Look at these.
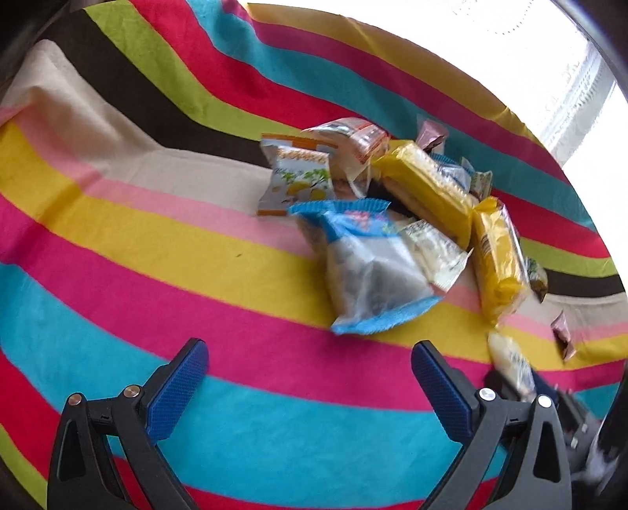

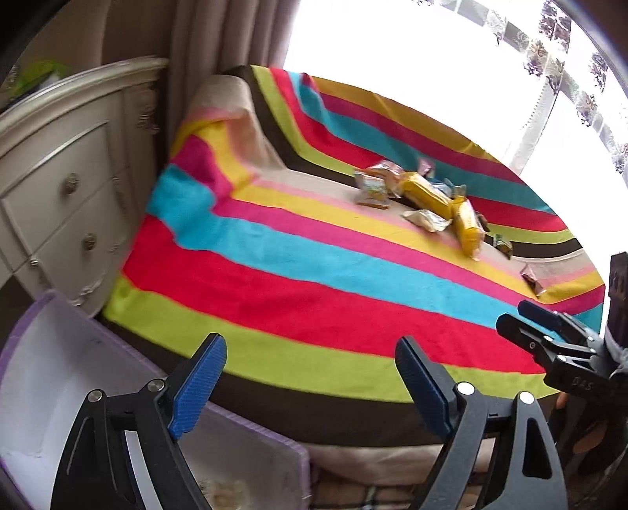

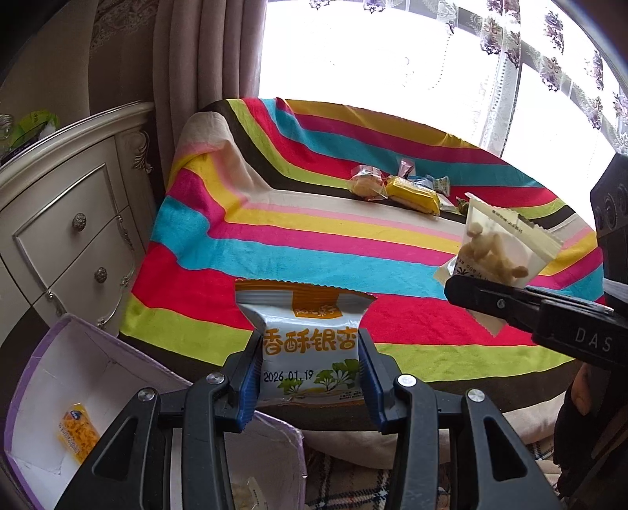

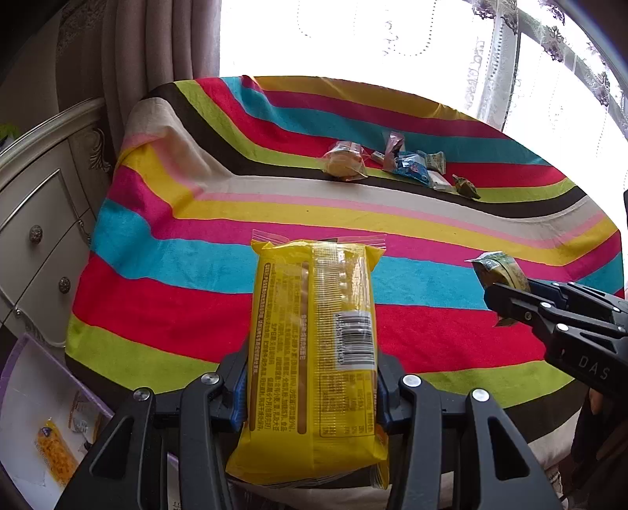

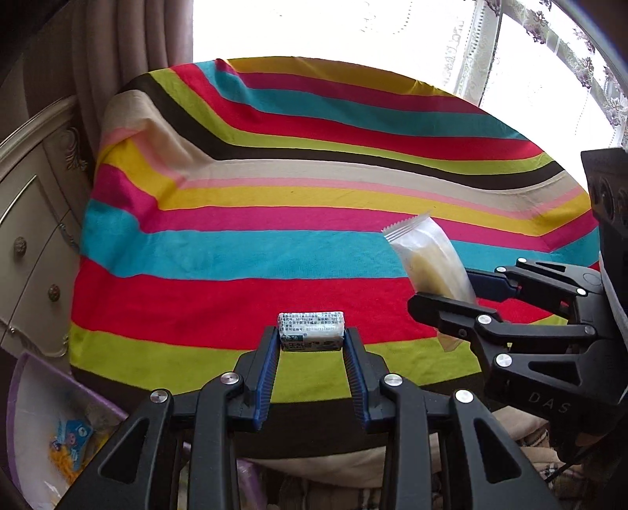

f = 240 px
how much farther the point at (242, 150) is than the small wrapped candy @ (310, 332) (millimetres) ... 261
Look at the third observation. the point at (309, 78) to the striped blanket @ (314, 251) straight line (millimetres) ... 475
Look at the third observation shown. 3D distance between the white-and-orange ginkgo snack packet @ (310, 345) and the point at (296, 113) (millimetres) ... 591
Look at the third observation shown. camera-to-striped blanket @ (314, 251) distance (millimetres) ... 315
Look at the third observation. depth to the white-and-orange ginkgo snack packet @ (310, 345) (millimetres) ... 89
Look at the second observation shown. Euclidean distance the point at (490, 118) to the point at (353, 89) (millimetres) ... 364
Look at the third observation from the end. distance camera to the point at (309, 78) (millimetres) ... 460
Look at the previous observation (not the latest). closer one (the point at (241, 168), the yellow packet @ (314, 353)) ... yellow packet @ (314, 353)
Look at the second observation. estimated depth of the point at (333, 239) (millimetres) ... 301
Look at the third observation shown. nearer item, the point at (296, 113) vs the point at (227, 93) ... point at (227, 93)
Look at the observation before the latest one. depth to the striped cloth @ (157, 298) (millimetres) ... 196
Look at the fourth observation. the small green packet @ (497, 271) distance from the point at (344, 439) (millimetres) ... 142
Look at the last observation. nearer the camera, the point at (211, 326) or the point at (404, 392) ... point at (404, 392)
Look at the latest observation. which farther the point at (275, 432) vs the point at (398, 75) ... point at (398, 75)
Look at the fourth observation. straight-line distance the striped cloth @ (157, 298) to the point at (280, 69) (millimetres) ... 526
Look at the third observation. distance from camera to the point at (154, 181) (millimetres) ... 401
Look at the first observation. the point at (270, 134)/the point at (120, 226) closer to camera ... point at (120, 226)
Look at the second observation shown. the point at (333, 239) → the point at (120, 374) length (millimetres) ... 275
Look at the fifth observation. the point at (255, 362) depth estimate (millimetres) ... 89
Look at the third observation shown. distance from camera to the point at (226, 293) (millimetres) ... 251
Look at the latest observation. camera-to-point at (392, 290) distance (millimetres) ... 224
